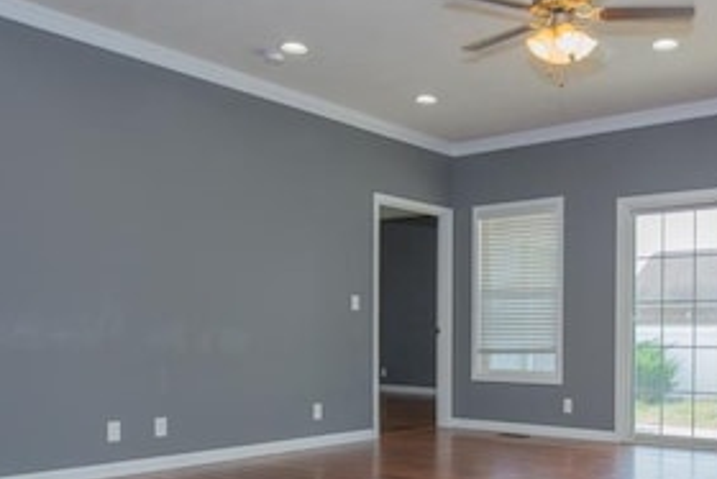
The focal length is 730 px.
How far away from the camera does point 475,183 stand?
7.71 meters

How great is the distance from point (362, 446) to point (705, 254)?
3.43 meters

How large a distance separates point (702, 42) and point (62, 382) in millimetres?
4725

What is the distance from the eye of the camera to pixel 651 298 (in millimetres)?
6195

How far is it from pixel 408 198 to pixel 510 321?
1.58m

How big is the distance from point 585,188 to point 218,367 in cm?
359

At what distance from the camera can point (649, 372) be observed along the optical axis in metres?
6.12

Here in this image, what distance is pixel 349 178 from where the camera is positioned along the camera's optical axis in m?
6.95

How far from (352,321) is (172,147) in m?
2.09

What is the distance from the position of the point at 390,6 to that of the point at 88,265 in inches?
102

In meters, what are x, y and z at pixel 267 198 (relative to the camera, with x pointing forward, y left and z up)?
(6.34, 0.66, 0.29)

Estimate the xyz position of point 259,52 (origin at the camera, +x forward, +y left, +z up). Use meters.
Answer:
(5.72, 0.62, 1.28)

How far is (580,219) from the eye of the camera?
266 inches

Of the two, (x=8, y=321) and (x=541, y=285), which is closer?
(x=8, y=321)

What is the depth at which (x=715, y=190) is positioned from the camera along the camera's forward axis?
5.83m

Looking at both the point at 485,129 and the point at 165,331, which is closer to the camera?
the point at 165,331

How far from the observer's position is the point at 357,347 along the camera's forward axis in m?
6.85

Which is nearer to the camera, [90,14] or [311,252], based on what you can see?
[90,14]

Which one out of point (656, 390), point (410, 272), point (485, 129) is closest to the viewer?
point (656, 390)

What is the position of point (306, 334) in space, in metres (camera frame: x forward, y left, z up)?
(6.49, 0.40, -0.83)

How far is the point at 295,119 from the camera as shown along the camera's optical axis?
660 cm

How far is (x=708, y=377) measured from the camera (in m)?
5.68

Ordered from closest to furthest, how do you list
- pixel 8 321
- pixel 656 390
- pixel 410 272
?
pixel 8 321
pixel 656 390
pixel 410 272
